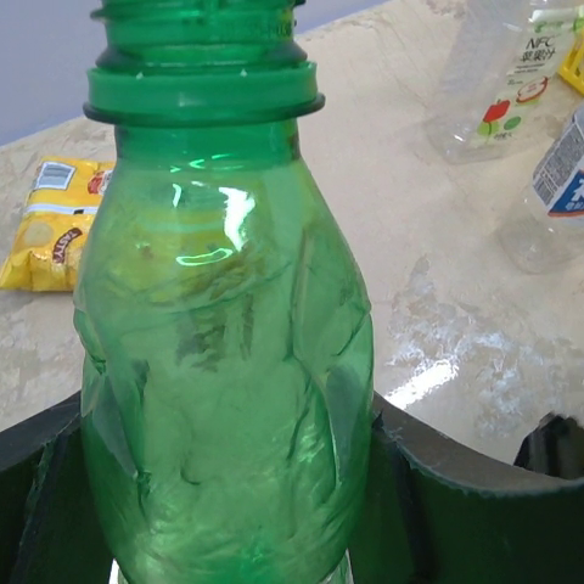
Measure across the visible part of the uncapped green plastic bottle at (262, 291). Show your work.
Real span ≈ 5.3 cm
Endpoints: (74, 291), (366, 291)
Span in the image = 366 - 74 = 292 px
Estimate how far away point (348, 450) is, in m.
0.083
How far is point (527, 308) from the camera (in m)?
0.423
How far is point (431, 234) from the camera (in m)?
0.465
